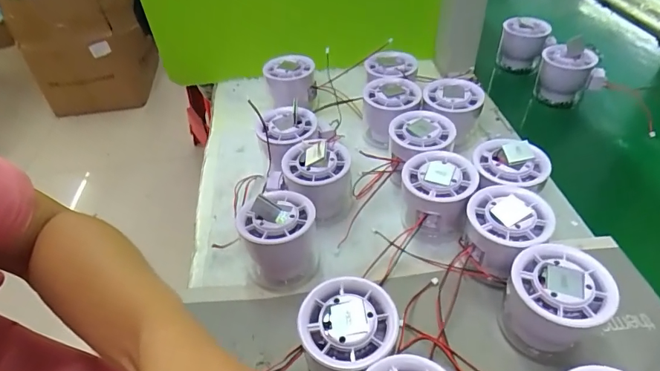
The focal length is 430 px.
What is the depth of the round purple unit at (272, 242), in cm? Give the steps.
Opposite edges: (278, 190), (278, 291)
Actual span ≈ 7.7 cm
Span in the image = 291 - 190 = 101 px
Depth = focal length * actual span / span in the image = 430 * 7.7 / 101 = 32.8 cm
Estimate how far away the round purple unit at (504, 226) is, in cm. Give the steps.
Opposite edges: (506, 185), (506, 278)
Actual span ≈ 6.9 cm
Span in the image = 278 - 185 = 93 px
Depth = focal length * actual span / span in the image = 430 * 6.9 / 93 = 31.9 cm
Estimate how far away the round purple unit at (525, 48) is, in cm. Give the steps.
Opposite edges: (499, 42), (555, 42)
Actual span ≈ 7.4 cm
Span in the image = 555 - 499 = 56 px
Depth = focal length * actual span / span in the image = 430 * 7.4 / 56 = 56.8 cm
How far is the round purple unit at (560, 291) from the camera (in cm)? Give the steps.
Opposite edges: (504, 298), (620, 297)
Actual span ≈ 7.5 cm
Span in the image = sqrt((620 - 504)^2 + (298 - 297)^2) = 116 px
Depth = focal length * actual span / span in the image = 430 * 7.5 / 116 = 27.8 cm
